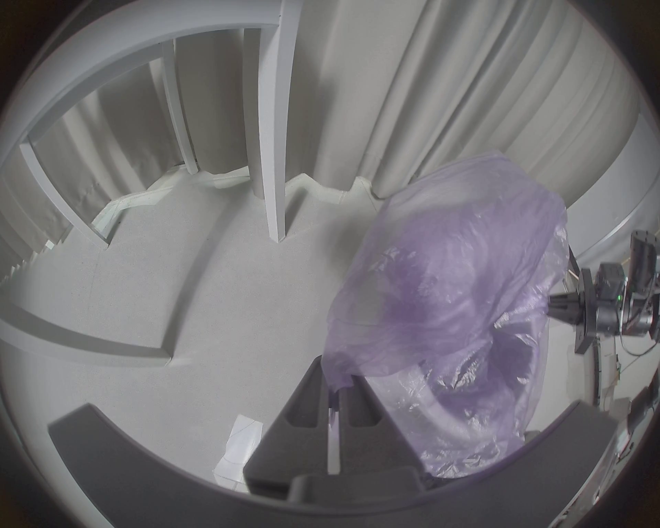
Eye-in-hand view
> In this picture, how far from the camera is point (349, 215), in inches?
The camera is 18.3 in from point (349, 215).
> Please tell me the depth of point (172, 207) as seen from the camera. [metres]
I'd estimate 0.368 m.
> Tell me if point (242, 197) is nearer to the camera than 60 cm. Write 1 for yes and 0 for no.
1
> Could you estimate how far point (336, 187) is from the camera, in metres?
Approximately 0.457 m.
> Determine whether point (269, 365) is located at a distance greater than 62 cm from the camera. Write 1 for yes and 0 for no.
0
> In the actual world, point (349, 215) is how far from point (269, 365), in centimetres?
Somewhere around 39.4 cm.
